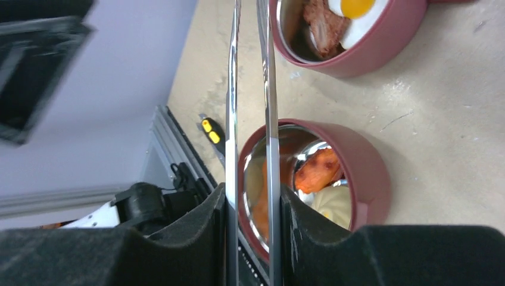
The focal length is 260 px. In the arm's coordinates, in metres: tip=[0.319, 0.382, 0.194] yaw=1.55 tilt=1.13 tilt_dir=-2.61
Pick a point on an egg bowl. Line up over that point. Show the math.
Egg bowl: at (381, 43)
Going straight down, the gripper lands at: (380, 179)
Offset right in the picture ≈ 0.026 m
Offset up in the picture ≈ 0.120 m
Picture right, in the arm's axes = (cos(yaw), sin(yaw)) = (cos(1.55), sin(1.55)) = (0.021, 1.000)
Picture up, in the arm's axes = (-sin(yaw), cos(yaw)) = (-1.000, 0.021)
Move = offset right * picture right + offset up * picture up = 0.026 * (0.021, 1.000) + 0.120 * (-1.000, 0.021) = (-0.119, 0.029) m
Target = tip + move = (0.319, 0.382) + (-0.119, 0.029) = (0.200, 0.411) m
Length of the move = sqrt((-0.119)^2 + 0.029^2) = 0.122 m
Lined up to begin with (within 0.02 m)? 0.122 >= 0.02, so no
